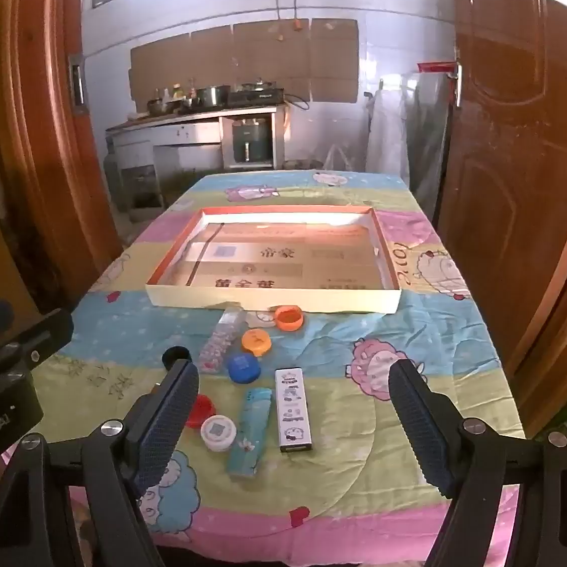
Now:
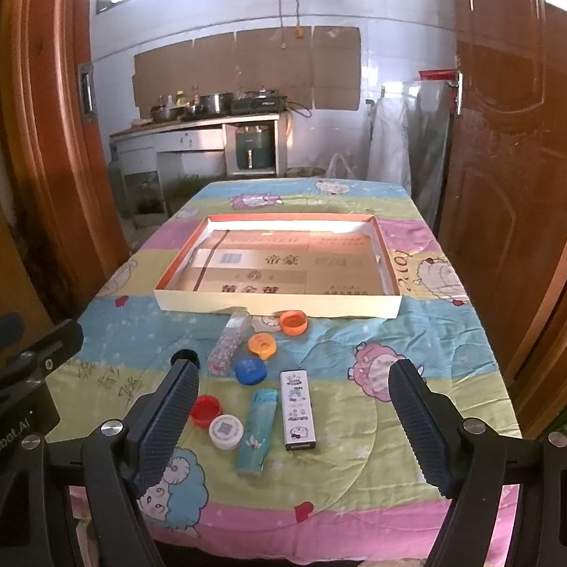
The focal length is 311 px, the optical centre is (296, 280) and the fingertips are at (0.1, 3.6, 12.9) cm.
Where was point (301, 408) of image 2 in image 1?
[297, 408]
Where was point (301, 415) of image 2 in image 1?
[296, 415]
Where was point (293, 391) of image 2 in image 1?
[287, 390]
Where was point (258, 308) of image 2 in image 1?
[252, 303]
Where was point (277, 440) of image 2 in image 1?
[272, 441]
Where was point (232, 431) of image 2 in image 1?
[224, 433]
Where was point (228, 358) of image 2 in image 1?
[221, 355]
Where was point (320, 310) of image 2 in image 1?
[317, 304]
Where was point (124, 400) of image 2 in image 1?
[114, 398]
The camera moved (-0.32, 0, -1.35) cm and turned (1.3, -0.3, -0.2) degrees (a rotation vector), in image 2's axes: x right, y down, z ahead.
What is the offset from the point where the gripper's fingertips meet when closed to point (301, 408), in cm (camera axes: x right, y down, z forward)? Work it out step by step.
Match in image 1: (297, 408)
Lens distortion: small
With the camera's turn undone = (297, 408) rotated by (-1.3, 0.3, 0.2) degrees = (298, 416)
Disparity in y = 416 − 408 = 8 px, too small to triangulate
Depth ≈ 25.1 cm
Right of the camera ≈ 0.5 cm
Down from the camera ≈ 10.9 cm
From the fingertips = (right, down, depth) − fingertips = (0.5, 10.9, 25.1) − (0.1, 3.6, 12.9) = (0.4, 7.3, 12.2) cm
Between the fingers? no
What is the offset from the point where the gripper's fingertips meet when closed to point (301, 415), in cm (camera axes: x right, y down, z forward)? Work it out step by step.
Match in image 1: (296, 415)
Lens distortion: small
With the camera's turn undone = (296, 415) rotated by (-1.3, 0.3, 0.2) degrees = (297, 423)
Disparity in y = 423 − 415 = 8 px, too small to triangulate
Depth ≈ 24.6 cm
Right of the camera ≈ 0.5 cm
Down from the camera ≈ 11.4 cm
From the fingertips = (right, down, depth) − fingertips = (0.5, 11.4, 24.6) − (0.1, 3.6, 12.9) = (0.4, 7.8, 11.7) cm
Between the fingers? no
